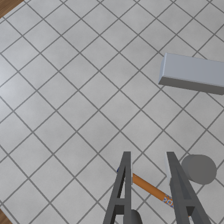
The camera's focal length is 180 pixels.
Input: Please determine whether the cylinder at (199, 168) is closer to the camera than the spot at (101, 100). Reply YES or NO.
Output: YES
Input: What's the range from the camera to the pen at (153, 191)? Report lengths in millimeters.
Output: About 180 millimeters
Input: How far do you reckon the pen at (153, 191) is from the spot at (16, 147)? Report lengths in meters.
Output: About 0.155 meters
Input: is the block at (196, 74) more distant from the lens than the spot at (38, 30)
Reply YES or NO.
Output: NO
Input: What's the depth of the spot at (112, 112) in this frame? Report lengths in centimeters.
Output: About 20.8 centimeters
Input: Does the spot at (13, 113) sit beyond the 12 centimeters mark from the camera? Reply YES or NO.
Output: YES
